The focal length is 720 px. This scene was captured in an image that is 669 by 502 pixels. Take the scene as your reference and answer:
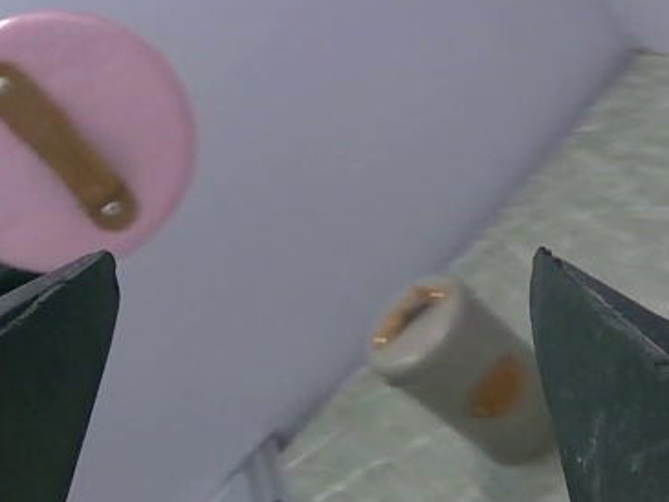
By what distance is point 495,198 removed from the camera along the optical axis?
0.948m

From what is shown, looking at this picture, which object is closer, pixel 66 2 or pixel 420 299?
pixel 420 299

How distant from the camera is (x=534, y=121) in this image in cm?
92.6

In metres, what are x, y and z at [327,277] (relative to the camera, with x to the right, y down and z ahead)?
(-0.009, 0.033, 0.936)

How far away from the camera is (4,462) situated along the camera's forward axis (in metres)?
0.106

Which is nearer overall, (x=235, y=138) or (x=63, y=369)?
(x=63, y=369)

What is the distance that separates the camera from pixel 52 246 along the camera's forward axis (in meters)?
0.299

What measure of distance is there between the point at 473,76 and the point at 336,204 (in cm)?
23.6

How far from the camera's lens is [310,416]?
995 mm

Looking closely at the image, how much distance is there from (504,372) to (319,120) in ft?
1.293

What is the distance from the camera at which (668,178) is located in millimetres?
738

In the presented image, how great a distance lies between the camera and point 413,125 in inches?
35.07

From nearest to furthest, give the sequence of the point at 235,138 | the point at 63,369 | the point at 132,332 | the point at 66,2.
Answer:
the point at 63,369
the point at 66,2
the point at 235,138
the point at 132,332

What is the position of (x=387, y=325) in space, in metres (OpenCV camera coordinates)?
(0.046, 0.063, 0.634)

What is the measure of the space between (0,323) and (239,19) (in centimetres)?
74.7

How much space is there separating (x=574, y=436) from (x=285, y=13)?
2.478ft

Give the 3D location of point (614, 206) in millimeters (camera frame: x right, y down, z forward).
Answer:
(303, -49, 772)

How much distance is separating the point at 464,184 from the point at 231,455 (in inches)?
18.75

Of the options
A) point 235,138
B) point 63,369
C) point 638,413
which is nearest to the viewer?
point 638,413

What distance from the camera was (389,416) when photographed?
84.0cm

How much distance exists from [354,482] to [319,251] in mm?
276

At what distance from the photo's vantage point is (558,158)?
903 mm

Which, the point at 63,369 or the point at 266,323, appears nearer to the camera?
the point at 63,369
